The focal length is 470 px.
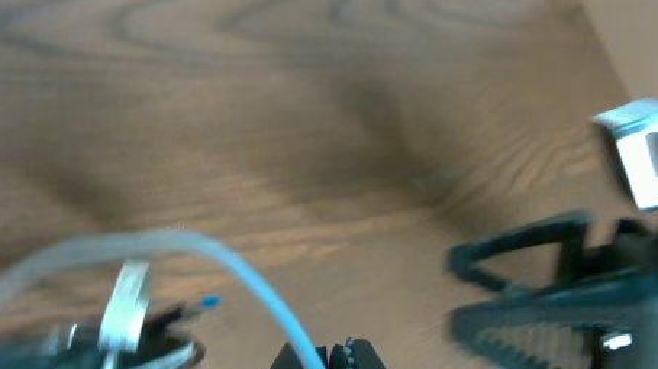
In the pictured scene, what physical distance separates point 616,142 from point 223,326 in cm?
29.8

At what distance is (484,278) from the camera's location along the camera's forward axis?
0.266m

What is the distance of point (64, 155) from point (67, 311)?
0.392 feet

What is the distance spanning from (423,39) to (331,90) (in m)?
0.179

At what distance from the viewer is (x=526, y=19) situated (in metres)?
0.748

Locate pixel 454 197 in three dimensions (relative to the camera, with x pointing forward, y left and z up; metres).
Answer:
(0.537, -0.143, -0.015)

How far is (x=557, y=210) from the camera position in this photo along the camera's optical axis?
2.010ft

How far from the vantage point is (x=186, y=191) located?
15.58 inches

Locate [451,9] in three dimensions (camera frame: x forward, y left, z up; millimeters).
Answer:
(662, -171, 244)

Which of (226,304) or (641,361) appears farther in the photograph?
(226,304)

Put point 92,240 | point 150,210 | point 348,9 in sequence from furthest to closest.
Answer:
point 348,9 → point 150,210 → point 92,240

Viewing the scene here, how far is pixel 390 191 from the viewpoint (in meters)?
0.497

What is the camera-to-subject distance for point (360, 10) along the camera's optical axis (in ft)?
1.883

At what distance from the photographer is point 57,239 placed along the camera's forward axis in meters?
0.339

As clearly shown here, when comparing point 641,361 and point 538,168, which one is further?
point 538,168

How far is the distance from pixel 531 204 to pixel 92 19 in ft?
1.723

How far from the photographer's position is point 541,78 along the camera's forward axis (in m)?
0.705

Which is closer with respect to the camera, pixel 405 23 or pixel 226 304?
pixel 226 304

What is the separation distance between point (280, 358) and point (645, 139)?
0.597 feet

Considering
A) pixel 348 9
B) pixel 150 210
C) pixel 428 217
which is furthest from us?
pixel 348 9

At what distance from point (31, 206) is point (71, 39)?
149mm

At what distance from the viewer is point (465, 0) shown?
0.686 meters

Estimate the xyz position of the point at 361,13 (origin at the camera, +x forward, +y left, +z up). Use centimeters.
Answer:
(57.4, -3.9, 20.6)
